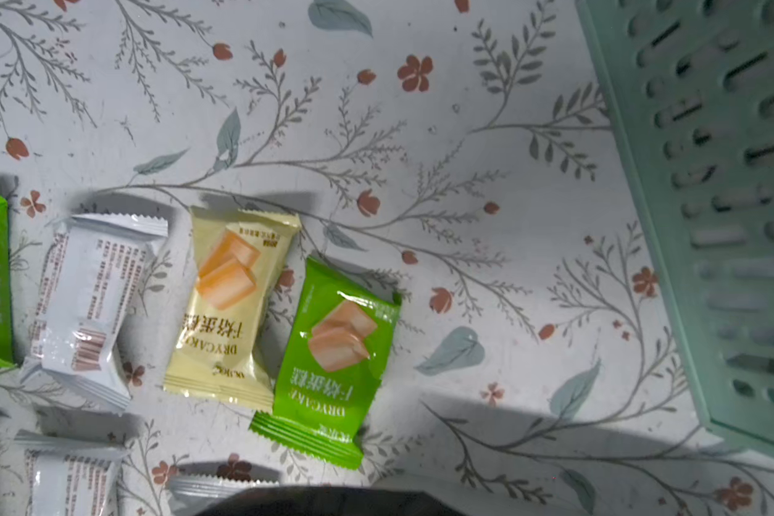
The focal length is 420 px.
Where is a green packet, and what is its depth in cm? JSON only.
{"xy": [343, 327], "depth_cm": 18.9}
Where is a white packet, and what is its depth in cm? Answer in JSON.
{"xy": [104, 247], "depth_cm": 18.9}
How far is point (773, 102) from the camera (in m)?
0.129
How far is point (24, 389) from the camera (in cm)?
21.4
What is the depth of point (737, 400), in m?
0.175
